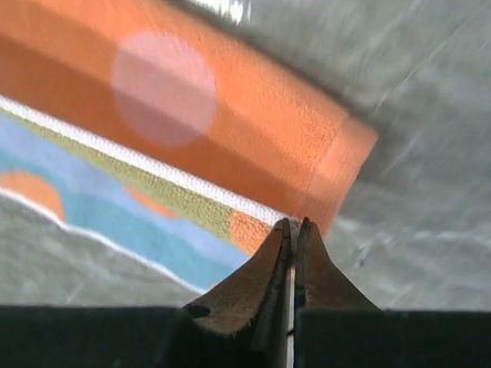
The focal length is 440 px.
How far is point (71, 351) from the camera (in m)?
0.032
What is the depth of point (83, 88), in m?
0.182
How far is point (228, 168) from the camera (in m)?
0.179
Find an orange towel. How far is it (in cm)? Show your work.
Position in the image: (53, 33)
Edges: (115, 140), (171, 5)
Apparent size = √((171 − 115)² + (140 − 5)²) = 146 px
Real size ≈ 6.0 cm
Depth = focal length × real size ÷ apparent size = 440 × 6.0 ÷ 146 = 18.1 cm
